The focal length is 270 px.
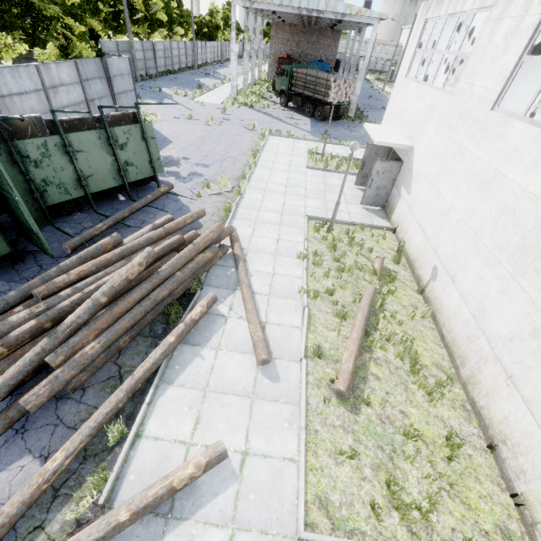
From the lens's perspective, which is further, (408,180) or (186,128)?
(186,128)

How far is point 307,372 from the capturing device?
6.22m

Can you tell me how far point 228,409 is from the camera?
543 cm

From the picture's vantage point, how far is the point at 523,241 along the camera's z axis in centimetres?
533

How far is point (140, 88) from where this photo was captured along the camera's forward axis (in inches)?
1151

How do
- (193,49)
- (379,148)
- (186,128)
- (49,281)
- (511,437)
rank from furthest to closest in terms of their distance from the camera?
(193,49), (186,128), (379,148), (49,281), (511,437)

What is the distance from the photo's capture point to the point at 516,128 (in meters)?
5.90

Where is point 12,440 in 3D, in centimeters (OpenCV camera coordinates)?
(-447, 295, 468)

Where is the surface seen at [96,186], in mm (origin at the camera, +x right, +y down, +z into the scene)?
(-6517, -3156, 10148)

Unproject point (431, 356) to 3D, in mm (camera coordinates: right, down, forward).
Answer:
(4118, 2194, 6918)

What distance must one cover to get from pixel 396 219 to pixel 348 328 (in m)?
6.43

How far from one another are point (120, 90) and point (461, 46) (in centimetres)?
1917

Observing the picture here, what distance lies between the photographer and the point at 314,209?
1238 cm

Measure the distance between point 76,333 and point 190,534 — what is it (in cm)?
411

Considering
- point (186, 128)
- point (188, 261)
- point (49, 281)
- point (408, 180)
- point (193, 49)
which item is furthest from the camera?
point (193, 49)

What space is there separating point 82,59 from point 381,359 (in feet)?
67.9

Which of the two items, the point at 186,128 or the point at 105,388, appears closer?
the point at 105,388

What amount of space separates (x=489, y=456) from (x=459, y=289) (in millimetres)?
3608

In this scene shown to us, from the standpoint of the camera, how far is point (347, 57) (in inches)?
1428

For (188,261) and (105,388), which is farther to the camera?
(188,261)

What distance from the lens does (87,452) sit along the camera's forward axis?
15.3ft

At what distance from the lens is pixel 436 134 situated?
9211 mm

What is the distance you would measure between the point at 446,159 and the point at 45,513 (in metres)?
12.1
